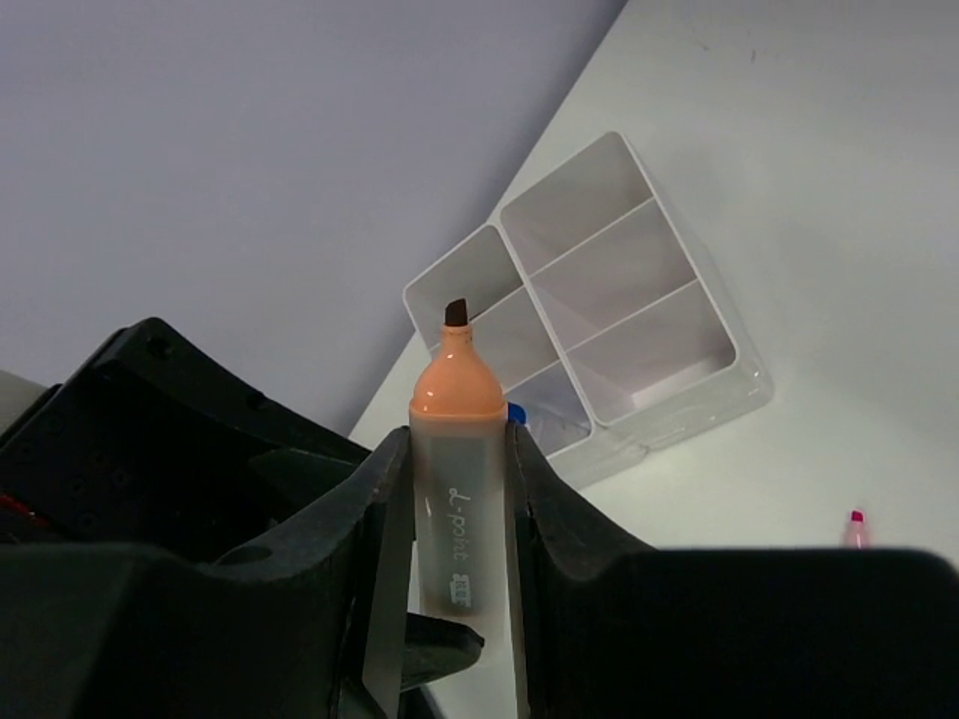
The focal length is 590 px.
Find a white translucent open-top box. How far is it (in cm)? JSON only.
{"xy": [651, 318], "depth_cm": 35.2}
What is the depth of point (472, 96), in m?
0.585
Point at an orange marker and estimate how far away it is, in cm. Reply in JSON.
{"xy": [457, 405], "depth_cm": 13.7}
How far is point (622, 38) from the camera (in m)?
0.579
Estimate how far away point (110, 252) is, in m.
0.490
